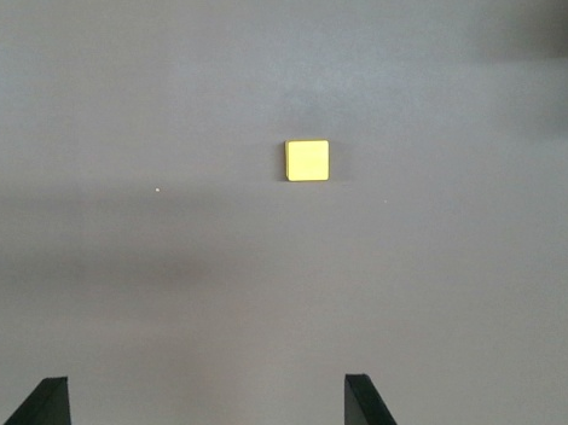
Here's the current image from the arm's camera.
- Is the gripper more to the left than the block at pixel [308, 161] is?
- Yes
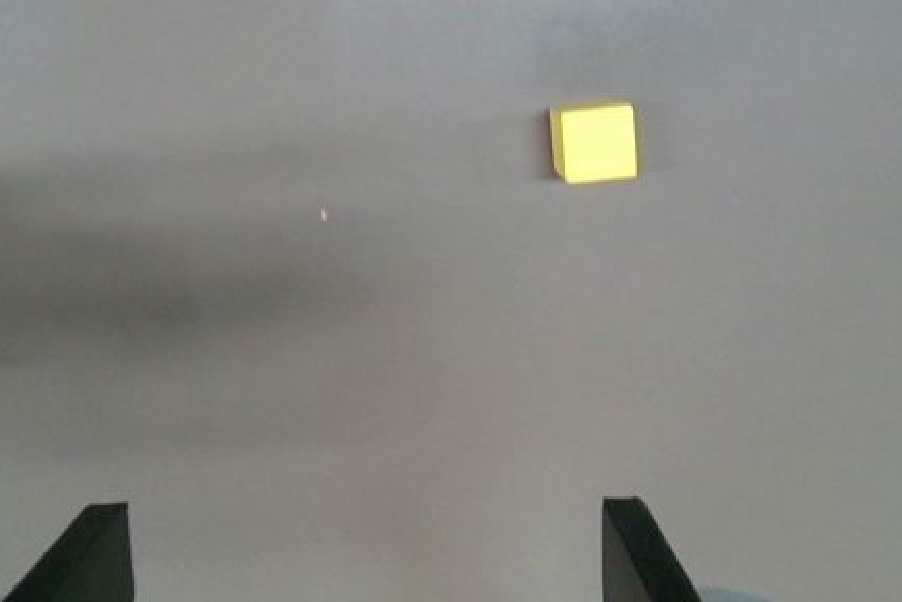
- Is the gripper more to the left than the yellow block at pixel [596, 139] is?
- Yes
